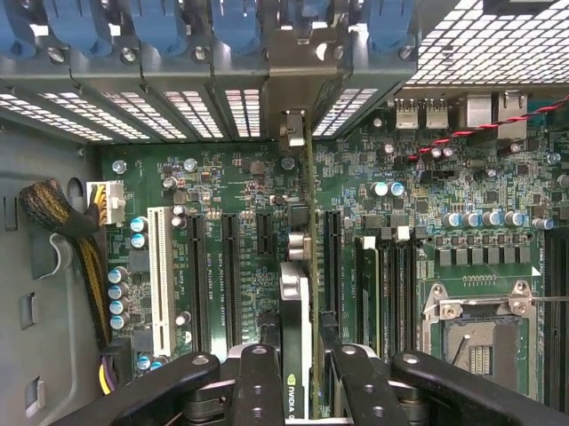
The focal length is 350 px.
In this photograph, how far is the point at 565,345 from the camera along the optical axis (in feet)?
0.737

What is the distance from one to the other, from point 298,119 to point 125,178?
0.392 feet

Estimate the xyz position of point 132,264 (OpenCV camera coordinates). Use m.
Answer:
(-0.088, 0.027, 0.204)

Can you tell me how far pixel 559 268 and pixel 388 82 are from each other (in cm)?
19.3

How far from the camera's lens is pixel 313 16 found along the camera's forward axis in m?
0.098

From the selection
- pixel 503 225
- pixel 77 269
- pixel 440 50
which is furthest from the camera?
pixel 503 225

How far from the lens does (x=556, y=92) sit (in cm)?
19.4

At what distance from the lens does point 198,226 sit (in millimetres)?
206

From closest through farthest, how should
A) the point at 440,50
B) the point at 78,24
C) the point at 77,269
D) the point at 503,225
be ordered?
the point at 78,24 → the point at 440,50 → the point at 77,269 → the point at 503,225

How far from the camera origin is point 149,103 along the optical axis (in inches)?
5.01

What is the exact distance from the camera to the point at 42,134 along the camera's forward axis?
6.32 inches

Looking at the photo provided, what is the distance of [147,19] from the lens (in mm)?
88

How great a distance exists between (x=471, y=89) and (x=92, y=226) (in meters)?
0.201

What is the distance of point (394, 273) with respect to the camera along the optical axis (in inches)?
8.46

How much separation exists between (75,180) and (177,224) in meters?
0.060

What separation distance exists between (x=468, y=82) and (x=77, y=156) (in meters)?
0.212

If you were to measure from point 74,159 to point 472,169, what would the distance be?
0.767 ft

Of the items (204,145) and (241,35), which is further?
(204,145)

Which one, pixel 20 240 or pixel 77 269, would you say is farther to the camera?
pixel 77 269

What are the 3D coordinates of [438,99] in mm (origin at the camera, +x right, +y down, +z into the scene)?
(89, -68, 200)

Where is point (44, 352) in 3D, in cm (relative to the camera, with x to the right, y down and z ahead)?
(-11.0, 6.3, 16.0)

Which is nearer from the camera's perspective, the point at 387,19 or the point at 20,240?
the point at 387,19

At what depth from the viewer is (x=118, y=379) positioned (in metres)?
0.189
